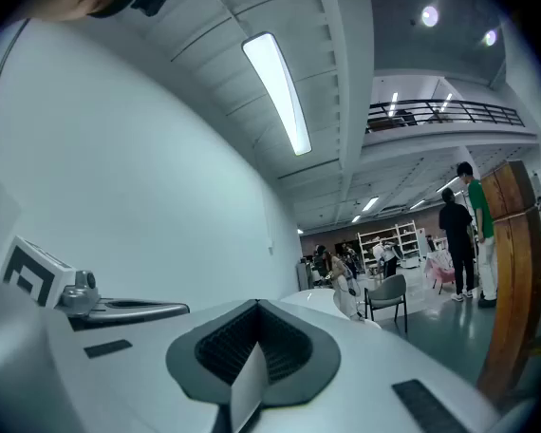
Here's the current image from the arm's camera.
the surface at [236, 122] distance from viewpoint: 54.6 inches
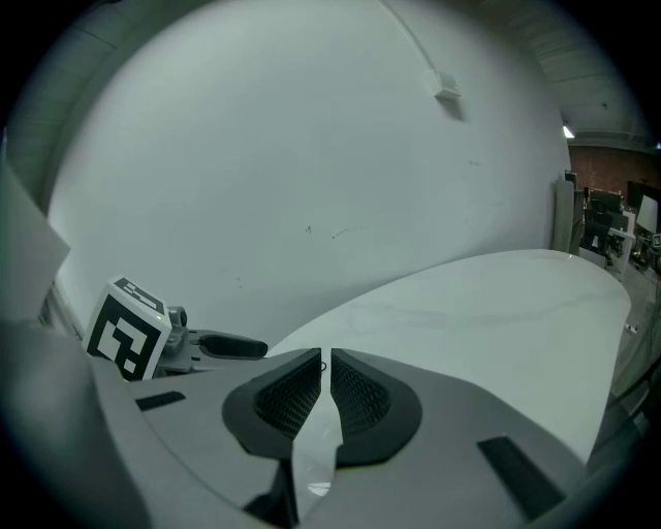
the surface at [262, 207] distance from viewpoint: 14.5 inches
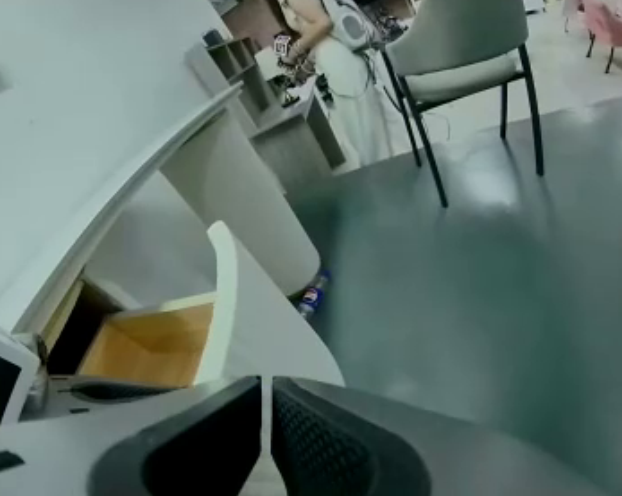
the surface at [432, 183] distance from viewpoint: 47.5 inches
